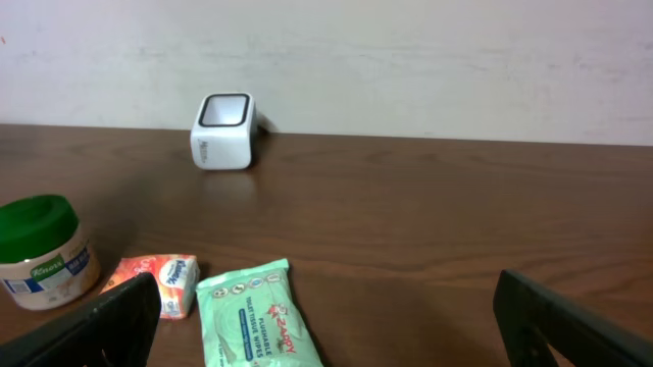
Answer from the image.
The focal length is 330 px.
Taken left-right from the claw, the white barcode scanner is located 14.8cm to the left.
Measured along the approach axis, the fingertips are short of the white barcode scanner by 39.1cm.
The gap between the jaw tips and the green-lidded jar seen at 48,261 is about 28.7cm.
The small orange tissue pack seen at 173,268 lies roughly 23.6cm from the fingertips.
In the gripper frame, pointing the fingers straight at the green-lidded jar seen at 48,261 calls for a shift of 22.7cm to the left and 10.0cm down.
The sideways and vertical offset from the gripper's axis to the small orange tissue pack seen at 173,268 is 13.1cm to the left and 11.7cm down.
